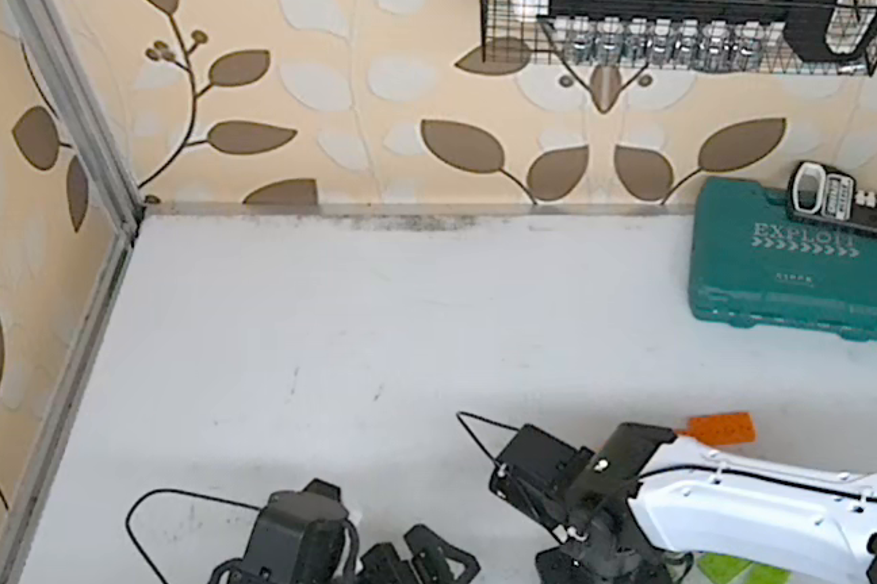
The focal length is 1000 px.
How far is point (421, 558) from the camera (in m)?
0.76
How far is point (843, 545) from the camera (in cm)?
53.5
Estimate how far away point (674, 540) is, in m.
0.64
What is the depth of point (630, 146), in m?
1.19
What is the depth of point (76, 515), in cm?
97.9
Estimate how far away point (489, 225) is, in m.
1.22
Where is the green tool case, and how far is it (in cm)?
(758, 264), 112.0 cm
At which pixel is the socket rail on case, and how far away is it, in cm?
(826, 193), 115.1 cm
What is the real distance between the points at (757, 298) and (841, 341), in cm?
11.0
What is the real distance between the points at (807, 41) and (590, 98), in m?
0.31
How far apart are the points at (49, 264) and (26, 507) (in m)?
0.26
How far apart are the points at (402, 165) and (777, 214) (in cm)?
45.0
